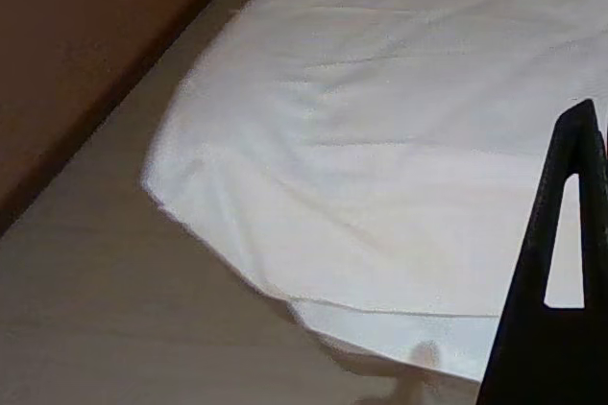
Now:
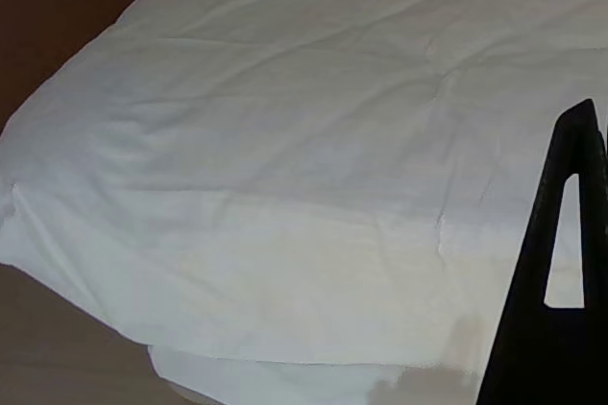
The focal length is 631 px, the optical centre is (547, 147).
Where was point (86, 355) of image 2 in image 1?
[185, 327]
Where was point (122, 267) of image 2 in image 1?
[293, 220]
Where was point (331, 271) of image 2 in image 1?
[504, 217]
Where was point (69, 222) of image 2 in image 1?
[250, 176]
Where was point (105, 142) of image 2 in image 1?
[286, 101]
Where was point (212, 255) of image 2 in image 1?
[390, 205]
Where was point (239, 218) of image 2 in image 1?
[421, 168]
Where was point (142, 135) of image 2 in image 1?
[321, 94]
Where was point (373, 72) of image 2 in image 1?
[529, 35]
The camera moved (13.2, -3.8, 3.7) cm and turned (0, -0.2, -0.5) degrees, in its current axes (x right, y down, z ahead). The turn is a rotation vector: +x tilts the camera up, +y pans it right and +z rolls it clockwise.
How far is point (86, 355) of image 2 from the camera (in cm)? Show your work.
In image 1: (185, 327)
Lens distortion: small
Without the rotation = (185, 327) rotated by (0, 0.2, 0.5) degrees = (186, 323)
Shift in x = 186 − 86 = 100 px
Pixels from centre = 186 − 547 = -361 px
Depth = (focal length × move right − pixels from centre × move ahead) / shift = (631 × 13.2 − (-361) × 3.7) / 100 = (8329.2 − (-1335.7)) / 100 = 9664.9 / 100 = 96.6 cm
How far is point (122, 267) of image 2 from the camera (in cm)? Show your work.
In image 1: (293, 220)
Lens distortion: small
Without the rotation = (293, 220) rotated by (0, 0.2, 0.5) degrees = (295, 218)
Shift in x = 295 − 122 = 173 px
Pixels from centre = 295 − 547 = -252 px
Depth = (focal length × move right − pixels from centre × move ahead) / shift = (631 × 13.2 − (-252) × 3.7) / 173 = (8329.2 − (-932.4)) / 173 = 9261.6 / 173 = 53.5 cm
